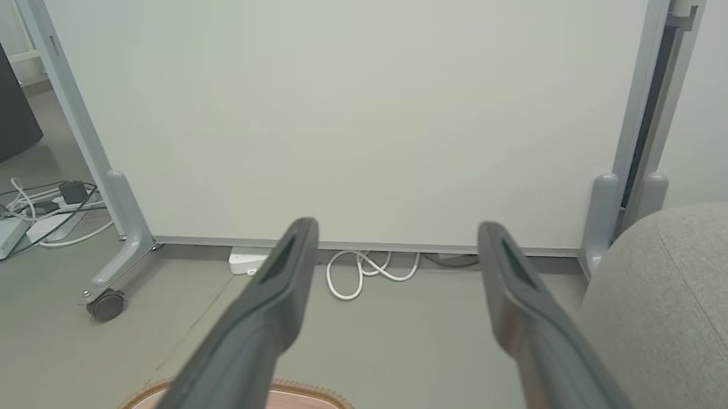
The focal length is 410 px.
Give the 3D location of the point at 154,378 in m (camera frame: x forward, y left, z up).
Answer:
(0.695, 0.351, -0.293)

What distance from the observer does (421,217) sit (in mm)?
774

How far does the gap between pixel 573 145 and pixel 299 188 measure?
50.3cm

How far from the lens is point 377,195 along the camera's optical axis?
76.9 centimetres

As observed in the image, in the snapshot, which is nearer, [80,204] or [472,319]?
[472,319]

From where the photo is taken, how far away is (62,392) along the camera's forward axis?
27.46 inches

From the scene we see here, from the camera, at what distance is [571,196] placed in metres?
0.687

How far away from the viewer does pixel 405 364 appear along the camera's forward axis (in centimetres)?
66.1

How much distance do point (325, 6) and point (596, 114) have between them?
0.453 metres

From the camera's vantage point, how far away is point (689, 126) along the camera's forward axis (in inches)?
23.02

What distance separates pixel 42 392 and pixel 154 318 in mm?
203

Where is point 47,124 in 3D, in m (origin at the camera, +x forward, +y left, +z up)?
(2.176, 1.631, 0.413)

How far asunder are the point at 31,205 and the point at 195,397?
4.967ft

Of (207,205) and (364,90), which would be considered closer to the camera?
(364,90)

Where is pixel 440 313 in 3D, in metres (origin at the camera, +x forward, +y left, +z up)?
(0.749, -0.143, -0.206)

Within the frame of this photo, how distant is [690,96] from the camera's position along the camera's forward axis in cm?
56.3

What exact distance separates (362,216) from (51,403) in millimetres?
607

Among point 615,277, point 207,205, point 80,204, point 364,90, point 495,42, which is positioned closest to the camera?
point 615,277

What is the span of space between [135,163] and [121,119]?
92mm

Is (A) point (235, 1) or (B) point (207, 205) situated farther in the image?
(B) point (207, 205)

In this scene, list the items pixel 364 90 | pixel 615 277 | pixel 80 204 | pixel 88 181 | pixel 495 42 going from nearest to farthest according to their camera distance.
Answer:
pixel 615 277
pixel 495 42
pixel 364 90
pixel 80 204
pixel 88 181

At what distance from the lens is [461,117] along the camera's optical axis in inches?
25.94

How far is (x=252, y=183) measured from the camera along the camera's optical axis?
2.676 ft
